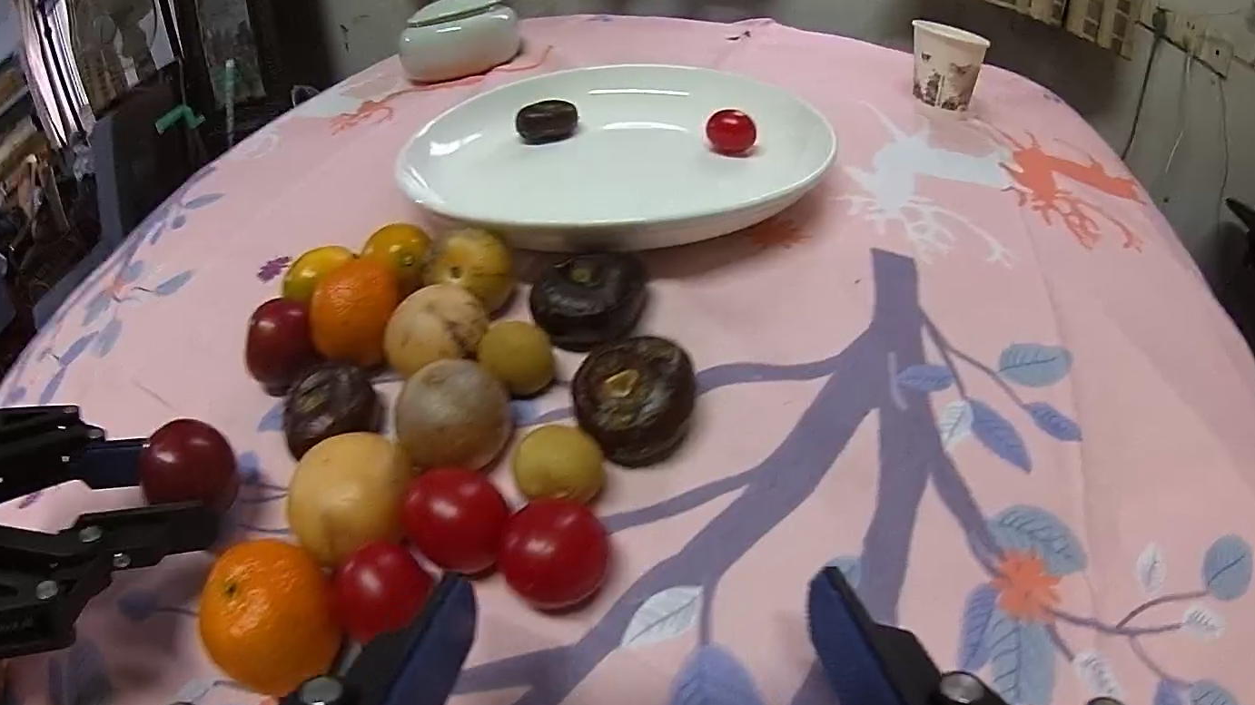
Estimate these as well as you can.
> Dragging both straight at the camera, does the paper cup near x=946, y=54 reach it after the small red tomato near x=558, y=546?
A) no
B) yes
B) yes
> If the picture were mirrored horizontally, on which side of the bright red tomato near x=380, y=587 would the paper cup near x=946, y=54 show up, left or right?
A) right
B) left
B) left
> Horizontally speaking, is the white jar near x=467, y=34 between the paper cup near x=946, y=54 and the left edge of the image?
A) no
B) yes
B) yes
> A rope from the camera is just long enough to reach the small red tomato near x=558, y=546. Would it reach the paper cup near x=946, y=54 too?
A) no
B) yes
A) no
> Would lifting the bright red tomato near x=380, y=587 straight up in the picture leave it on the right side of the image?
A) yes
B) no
B) no
